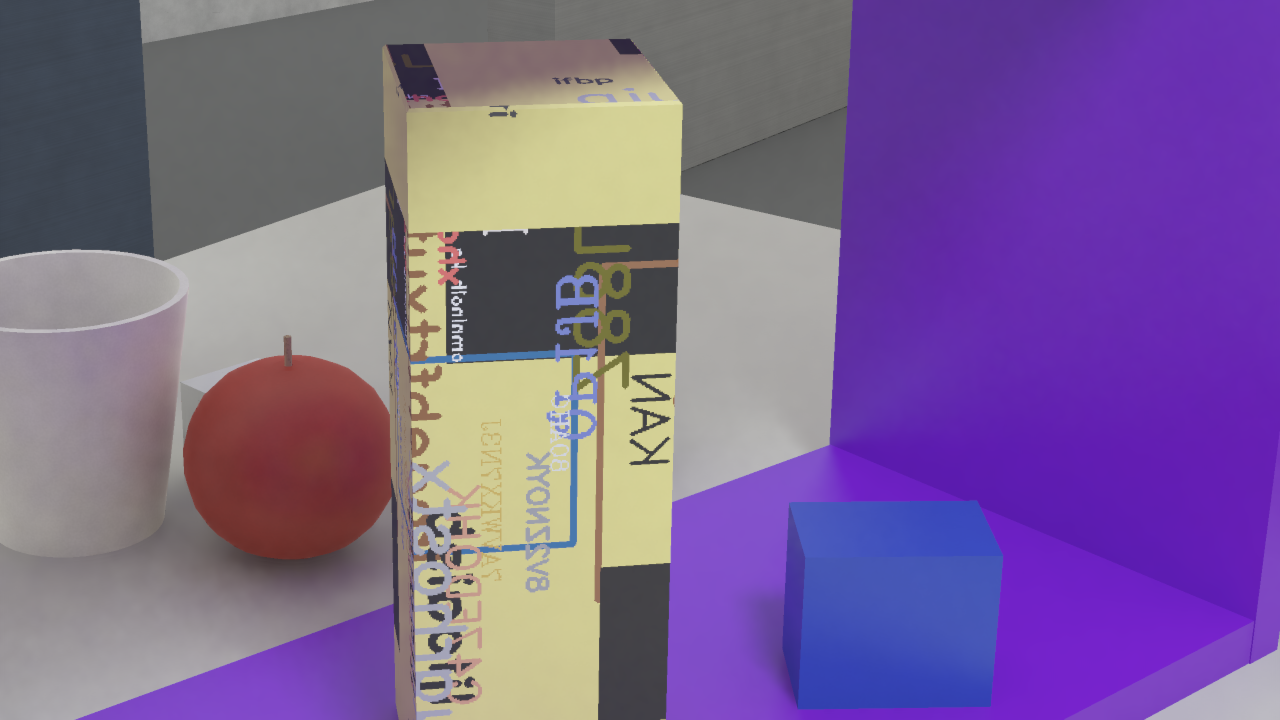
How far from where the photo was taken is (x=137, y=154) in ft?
9.472

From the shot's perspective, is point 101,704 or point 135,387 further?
point 135,387

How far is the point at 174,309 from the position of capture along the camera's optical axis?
2.544 ft

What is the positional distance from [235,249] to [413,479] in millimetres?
540

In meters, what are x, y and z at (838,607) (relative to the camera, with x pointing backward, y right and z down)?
(-0.662, 0.056, 0.070)

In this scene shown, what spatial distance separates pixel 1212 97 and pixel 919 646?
0.185m

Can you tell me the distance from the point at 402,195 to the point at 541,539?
9.3 centimetres

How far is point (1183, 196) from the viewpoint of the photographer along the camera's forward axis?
71.3cm

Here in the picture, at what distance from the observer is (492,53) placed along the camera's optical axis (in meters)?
0.595

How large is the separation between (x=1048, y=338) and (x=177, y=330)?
287mm

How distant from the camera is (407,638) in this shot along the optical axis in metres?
0.616

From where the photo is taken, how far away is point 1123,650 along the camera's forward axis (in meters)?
0.710

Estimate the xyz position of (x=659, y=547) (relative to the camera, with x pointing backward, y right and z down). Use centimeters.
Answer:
(-59.6, 0.5, 4.7)

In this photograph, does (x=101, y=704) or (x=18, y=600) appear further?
(x=18, y=600)

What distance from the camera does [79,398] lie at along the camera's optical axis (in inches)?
29.94

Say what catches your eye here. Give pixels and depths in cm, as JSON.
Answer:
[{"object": "cup", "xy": [87, 398], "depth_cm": 76.2}, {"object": "box", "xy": [531, 377], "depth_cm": 57.3}]

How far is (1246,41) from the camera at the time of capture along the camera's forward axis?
684mm

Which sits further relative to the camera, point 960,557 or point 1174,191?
point 1174,191
